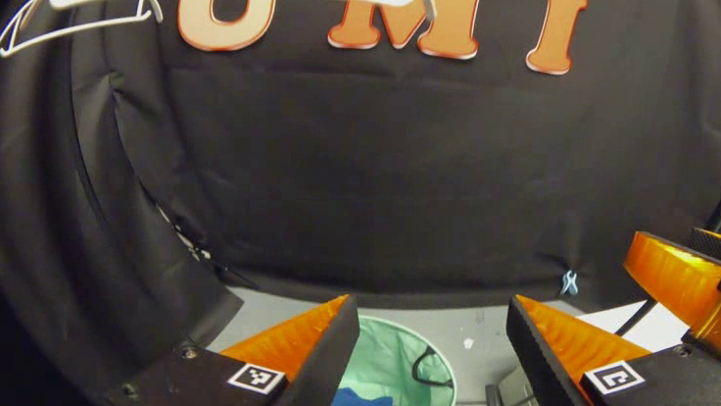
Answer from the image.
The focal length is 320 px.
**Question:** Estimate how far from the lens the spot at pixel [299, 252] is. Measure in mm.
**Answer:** 1044 mm

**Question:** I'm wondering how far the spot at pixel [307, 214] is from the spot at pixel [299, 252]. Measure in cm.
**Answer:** 20.4 cm

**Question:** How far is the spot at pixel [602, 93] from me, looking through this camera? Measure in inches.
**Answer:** 23.1 in

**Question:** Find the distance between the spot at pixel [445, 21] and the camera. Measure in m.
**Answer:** 0.556 m

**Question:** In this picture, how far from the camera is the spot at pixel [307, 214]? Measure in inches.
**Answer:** 36.1 in

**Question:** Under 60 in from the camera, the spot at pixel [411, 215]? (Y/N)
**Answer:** Y

